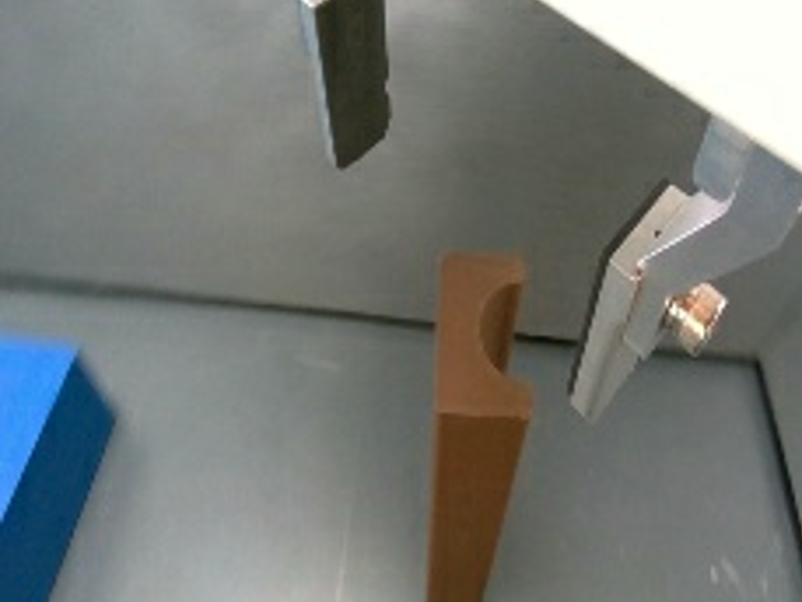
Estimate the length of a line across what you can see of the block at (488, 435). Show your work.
Actual span ≈ 2.6 cm
Edges: (436, 434), (524, 437)
Span in pixels = √((524 - 436)² + (437 - 434)²) = 88 px
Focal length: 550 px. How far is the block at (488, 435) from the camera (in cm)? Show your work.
Distance = focal length × actual span / span in pixels = 550 × 2.6 / 88 = 16.2 cm
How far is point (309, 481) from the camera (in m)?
0.31
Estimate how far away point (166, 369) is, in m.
0.34
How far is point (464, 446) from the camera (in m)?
0.17
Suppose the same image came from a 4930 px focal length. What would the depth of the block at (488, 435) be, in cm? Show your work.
Distance = focal length × actual span / span in pixels = 4930 × 2.6 / 88 = 145.7 cm
